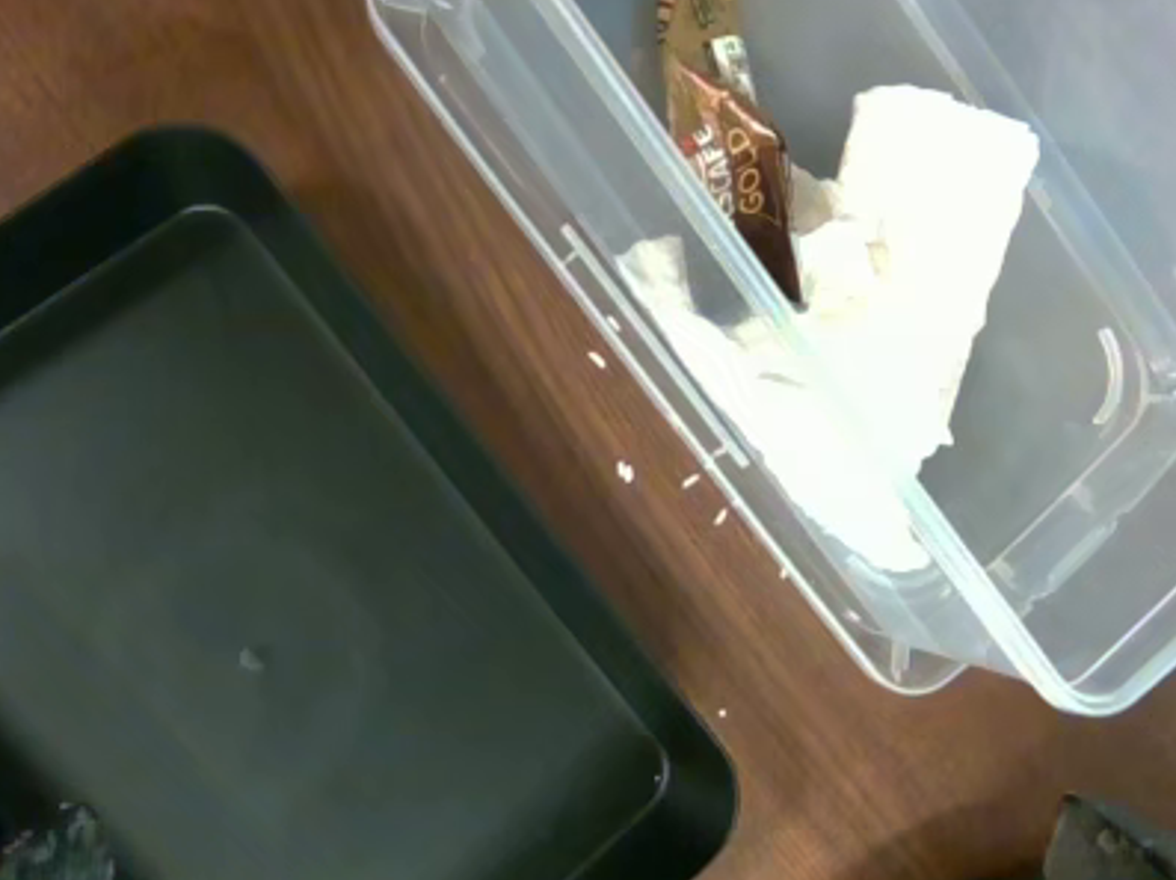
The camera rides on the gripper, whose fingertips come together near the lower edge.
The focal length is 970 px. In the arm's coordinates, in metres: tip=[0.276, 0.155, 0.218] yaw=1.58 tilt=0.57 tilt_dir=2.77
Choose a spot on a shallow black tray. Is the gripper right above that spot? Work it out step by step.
Shallow black tray: pixel (93, 543)
Going straight down, the gripper lands at: (420, 660)
Offset right in the picture ≈ -0.102 m
Offset up in the picture ≈ 0.037 m
Picture right, in the arm's axes = (cos(yaw), sin(yaw)) = (cos(1.58), sin(1.58)) = (-0.009, 1.000)
Picture up, in the arm's axes = (-sin(yaw), cos(yaw)) = (-1.000, -0.009)
Move = offset right × picture right + offset up × picture up = -0.102 × (-0.009, 1.000) + 0.037 × (-1.000, -0.009) = (-0.036, -0.102) m
Target = tip + move = (0.276, 0.155) + (-0.036, -0.102) = (0.240, 0.053) m
Length of the move = √((-0.036)² + (-0.102)²) = 0.108 m
Lined up (within 0.02 m)? 0.108 ≥ 0.02, so no
